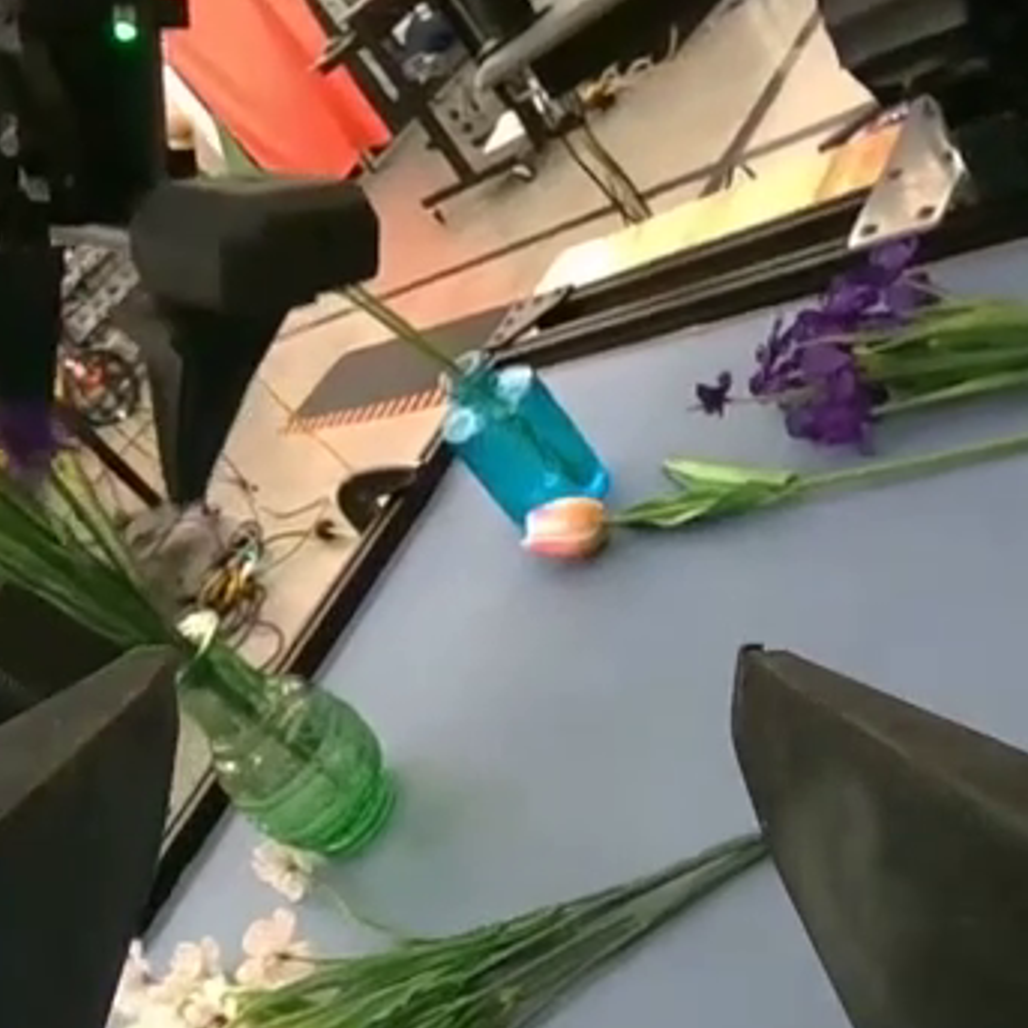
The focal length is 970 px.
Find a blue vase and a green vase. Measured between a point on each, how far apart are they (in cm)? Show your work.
Blue vase: at (519, 445), depth ≈ 54.4 cm
Green vase: at (292, 744), depth ≈ 45.4 cm
Difference across the image ≈ 19.0 cm
Depth difference = 54.4 - 45.4 = 9.0 cm
Straight-line distance = sqrt(difference across the image^2 + depth difference^2) = sqrt(19.0^2 + 9.0^2) = 21.0 cm
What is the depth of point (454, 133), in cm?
441.9
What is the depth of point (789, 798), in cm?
9.4
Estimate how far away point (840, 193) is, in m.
0.616
